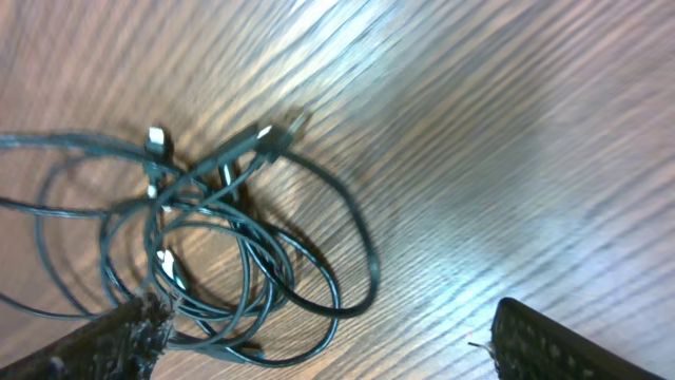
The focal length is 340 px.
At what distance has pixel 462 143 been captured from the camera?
16.8 cm

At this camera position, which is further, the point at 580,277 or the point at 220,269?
the point at 220,269

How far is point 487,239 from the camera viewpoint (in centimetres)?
18.1

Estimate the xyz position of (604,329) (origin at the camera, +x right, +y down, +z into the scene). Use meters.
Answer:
(0.148, 0.077, 0.185)

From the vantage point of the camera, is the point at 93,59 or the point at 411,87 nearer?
the point at 411,87

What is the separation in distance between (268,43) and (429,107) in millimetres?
86

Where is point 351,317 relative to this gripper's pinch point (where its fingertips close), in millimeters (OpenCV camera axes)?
(11, 45, 118)

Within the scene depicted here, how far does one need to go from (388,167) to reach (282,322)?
126 millimetres

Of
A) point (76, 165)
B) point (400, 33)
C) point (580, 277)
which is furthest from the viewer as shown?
point (76, 165)

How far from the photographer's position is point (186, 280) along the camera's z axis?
227 millimetres

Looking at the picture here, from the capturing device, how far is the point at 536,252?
0.585 ft

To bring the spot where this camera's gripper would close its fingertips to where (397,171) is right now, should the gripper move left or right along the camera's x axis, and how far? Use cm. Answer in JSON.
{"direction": "right", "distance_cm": 3.3}

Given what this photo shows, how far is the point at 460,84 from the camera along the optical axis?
160 mm

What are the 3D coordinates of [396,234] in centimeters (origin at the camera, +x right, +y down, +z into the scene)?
(3.4, 2.6, 19.0)

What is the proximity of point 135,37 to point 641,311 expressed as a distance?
0.305m

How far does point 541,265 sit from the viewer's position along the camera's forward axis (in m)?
0.180

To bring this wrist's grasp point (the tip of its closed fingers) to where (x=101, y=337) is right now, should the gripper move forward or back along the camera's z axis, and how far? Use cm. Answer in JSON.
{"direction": "back", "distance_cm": 2.6}

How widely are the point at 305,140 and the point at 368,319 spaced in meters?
0.116

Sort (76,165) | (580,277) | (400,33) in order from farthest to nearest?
1. (76,165)
2. (580,277)
3. (400,33)

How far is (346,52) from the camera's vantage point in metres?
0.164

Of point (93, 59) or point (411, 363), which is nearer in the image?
point (93, 59)

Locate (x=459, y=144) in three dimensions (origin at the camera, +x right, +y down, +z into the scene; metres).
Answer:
(0.061, -0.022, 0.168)

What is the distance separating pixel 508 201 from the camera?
173mm

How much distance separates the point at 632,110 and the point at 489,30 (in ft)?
0.237

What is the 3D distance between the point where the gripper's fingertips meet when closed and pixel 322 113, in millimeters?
110

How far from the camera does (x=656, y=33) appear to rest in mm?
140
